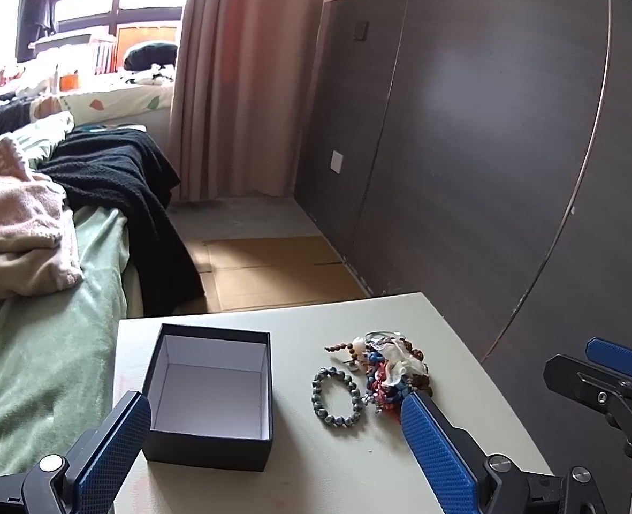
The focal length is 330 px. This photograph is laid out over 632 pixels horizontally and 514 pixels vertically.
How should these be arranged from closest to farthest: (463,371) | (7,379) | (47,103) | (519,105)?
(7,379) → (463,371) → (519,105) → (47,103)

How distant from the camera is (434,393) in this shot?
0.34 meters

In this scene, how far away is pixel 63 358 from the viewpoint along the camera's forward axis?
262 mm

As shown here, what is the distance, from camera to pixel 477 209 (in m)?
0.77

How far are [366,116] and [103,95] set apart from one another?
1.21m

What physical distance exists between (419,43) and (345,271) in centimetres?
92.2

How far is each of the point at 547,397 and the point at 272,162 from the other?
5.020 ft

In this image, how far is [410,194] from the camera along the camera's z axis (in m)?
1.01

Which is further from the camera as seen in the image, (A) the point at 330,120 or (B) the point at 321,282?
(A) the point at 330,120

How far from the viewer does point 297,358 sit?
0.35 m

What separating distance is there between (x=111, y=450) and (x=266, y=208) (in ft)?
5.52

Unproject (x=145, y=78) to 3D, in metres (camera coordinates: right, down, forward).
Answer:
(-0.780, -0.902, 1.277)

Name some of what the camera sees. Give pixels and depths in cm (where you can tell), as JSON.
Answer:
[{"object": "open dark box", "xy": [213, 400], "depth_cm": 27.6}, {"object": "dark panelled wall", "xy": [511, 169], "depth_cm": 66.1}, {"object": "small white table", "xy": [325, 506], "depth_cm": 21.1}, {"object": "grey-green bead bracelet", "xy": [337, 396]}]

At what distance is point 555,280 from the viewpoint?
1.864ft

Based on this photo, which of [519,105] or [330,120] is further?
[330,120]

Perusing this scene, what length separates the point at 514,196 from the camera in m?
0.66

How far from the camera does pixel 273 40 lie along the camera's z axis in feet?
4.29

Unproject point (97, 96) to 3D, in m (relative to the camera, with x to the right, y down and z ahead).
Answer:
(-1.001, -0.824, 1.191)
